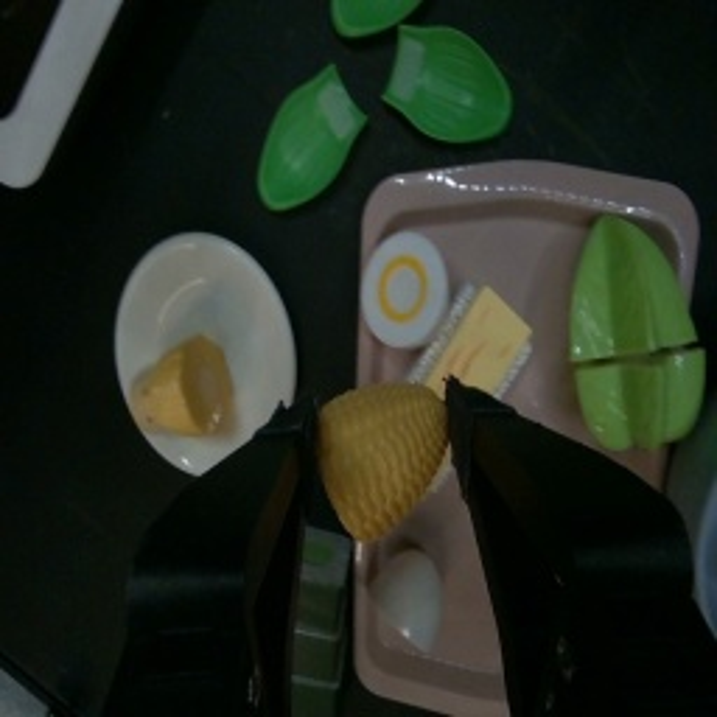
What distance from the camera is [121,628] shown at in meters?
0.307

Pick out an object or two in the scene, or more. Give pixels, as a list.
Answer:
- white plate (253, 295)
- pink tray (533, 203)

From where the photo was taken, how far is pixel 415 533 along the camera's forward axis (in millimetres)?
246
